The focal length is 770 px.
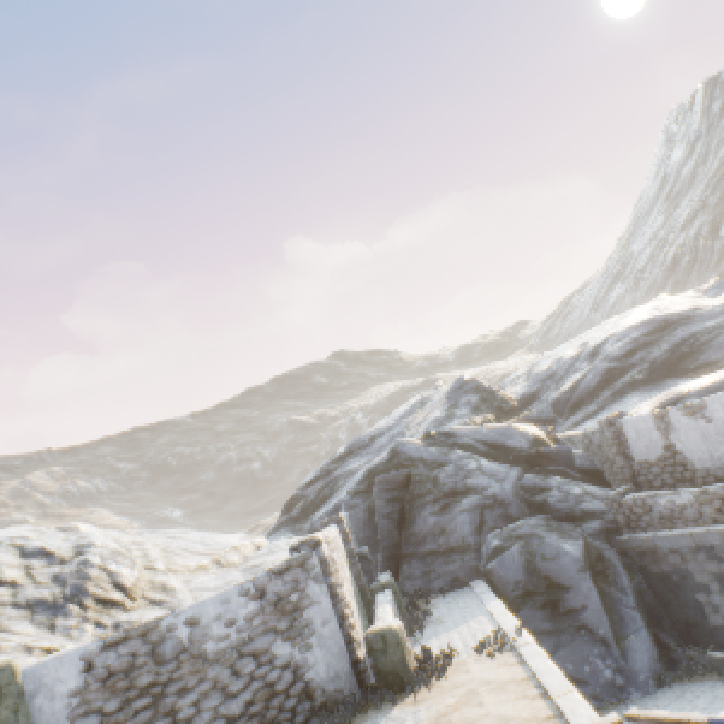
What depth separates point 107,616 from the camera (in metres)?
19.6

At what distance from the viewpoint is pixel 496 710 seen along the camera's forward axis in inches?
482

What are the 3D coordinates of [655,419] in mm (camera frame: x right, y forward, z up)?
(8124, 21258, -1556)

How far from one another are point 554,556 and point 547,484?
2951mm

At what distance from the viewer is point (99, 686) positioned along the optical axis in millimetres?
12950

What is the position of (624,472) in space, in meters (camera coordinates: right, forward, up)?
(7.71, 22.69, -3.20)

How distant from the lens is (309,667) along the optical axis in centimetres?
1487

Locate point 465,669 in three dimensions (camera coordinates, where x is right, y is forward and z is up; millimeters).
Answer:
(1970, 14944, -5761)

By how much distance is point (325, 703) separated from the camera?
1484 centimetres

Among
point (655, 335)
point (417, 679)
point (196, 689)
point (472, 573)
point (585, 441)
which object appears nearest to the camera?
point (196, 689)

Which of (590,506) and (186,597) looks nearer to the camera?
(186,597)

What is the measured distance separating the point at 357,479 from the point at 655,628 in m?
11.2

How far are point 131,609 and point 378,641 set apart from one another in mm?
8036

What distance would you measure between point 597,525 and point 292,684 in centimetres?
1114

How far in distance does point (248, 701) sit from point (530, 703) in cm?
506

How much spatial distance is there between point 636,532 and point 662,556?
1.10 m

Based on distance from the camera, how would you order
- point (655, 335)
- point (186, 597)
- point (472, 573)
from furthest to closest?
1. point (655, 335)
2. point (472, 573)
3. point (186, 597)

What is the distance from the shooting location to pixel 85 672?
1290 cm

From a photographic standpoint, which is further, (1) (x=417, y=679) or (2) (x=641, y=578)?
(2) (x=641, y=578)

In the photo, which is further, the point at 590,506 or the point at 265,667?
the point at 590,506

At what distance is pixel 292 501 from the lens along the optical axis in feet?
121

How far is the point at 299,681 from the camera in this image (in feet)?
48.2

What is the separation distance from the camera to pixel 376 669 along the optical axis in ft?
49.8
